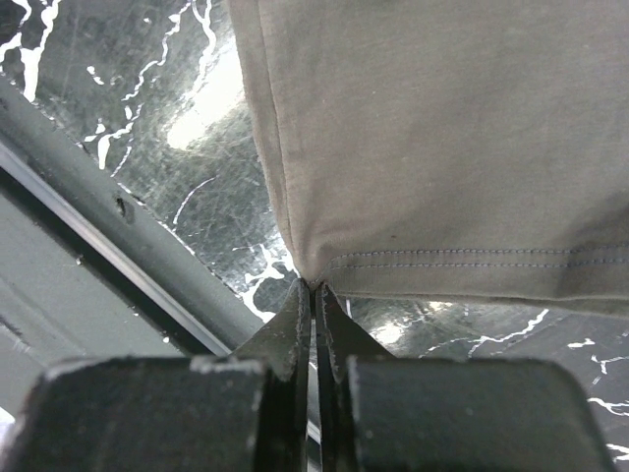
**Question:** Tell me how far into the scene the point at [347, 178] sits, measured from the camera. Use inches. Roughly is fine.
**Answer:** 5 inches

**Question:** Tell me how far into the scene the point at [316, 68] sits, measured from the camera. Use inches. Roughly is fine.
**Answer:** 5 inches

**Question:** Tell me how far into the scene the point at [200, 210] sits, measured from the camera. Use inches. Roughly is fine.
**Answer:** 6 inches

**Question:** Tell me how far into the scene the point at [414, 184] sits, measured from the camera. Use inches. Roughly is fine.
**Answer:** 5 inches

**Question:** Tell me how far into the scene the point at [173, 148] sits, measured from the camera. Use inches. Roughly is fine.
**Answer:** 6 inches

